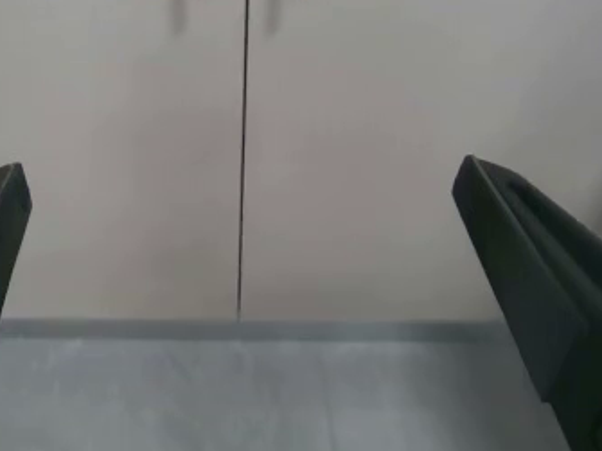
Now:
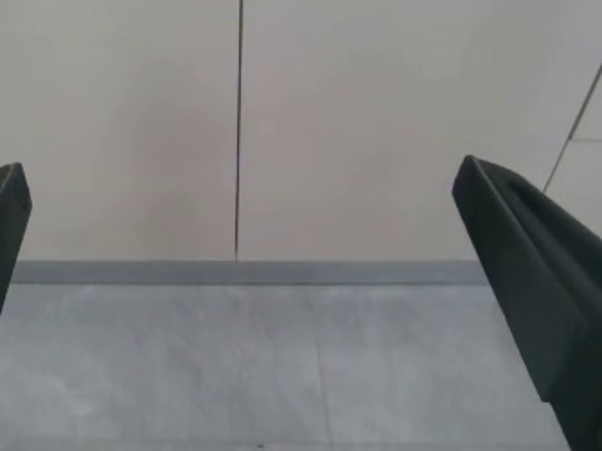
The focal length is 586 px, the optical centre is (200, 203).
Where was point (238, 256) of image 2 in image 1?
[240, 315]
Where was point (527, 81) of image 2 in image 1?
[574, 135]
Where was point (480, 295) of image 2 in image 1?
[506, 352]
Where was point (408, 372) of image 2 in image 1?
[430, 445]
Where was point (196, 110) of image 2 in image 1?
[194, 165]
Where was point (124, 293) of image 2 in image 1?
[116, 348]
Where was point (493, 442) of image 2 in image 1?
out of view
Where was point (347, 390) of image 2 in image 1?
out of view
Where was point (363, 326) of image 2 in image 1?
[379, 388]
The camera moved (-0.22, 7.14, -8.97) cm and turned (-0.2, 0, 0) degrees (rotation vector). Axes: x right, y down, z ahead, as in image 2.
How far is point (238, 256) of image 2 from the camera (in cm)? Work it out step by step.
In image 1: (240, 315)
Lens distortion: small
Without the rotation = (240, 315) rotated by (0.2, 0, 0) degrees = (240, 313)
Disparity in y = 313 − 256 = 57 px
Pixels from centre = 313 − 203 = 110 px
Depth = (focal length × move down − pixels from centre × move ahead) ÷ disparity = (586 × 7.14 − 110 × (-8.97)) ÷ 57 = (4184.04 − (-986.7)) ÷ 57 = 5170.74 ÷ 57 = 90.7 cm
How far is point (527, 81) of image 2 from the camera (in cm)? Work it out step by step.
In image 1: (574, 135)
Lens distortion: small
Without the rotation = (574, 135) rotated by (0.2, 0, 0) degrees = (574, 133)
Disparity in y = 133 − 81 = 52 px
Pixels from centre = 133 − 203 = -70 px
Depth = (focal length × move down − pixels from centre × move ahead) ÷ disparity = (586 × 7.14 − (-70) × (-8.97)) ÷ 52 = (4184.04 − 627.9) ÷ 52 = 3556.14 ÷ 52 = 68.4 cm
